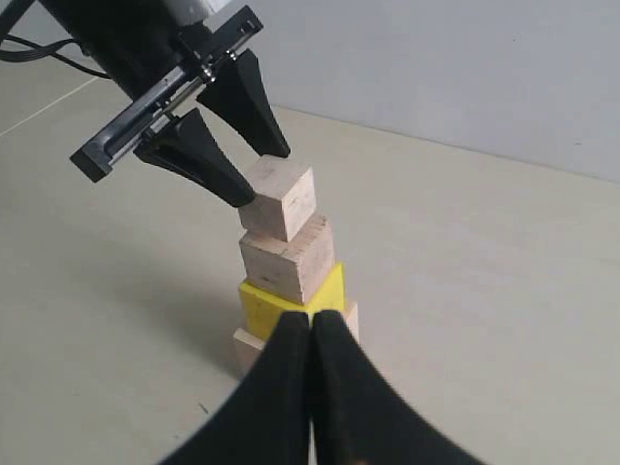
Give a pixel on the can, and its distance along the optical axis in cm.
I can't find the can in this picture.
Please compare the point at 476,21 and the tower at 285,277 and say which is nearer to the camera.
the tower at 285,277
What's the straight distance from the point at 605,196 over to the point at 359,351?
roughly 66.3 cm
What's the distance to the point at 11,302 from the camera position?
roughly 60.0 cm
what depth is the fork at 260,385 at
No fork in view, so I can't say.
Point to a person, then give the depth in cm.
I don't see any person in this image.
